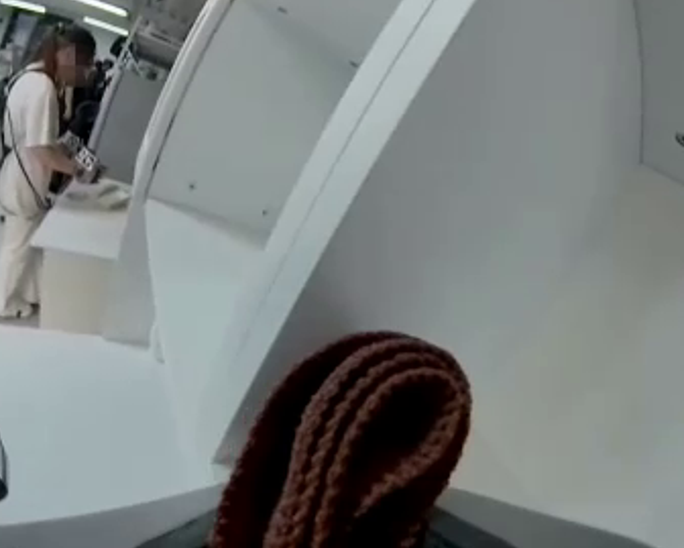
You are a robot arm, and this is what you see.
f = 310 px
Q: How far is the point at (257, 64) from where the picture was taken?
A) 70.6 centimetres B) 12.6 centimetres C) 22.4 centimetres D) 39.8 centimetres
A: D)
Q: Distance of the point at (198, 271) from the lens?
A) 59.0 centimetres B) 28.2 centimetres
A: B)
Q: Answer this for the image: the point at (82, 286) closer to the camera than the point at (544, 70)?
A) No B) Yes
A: A)
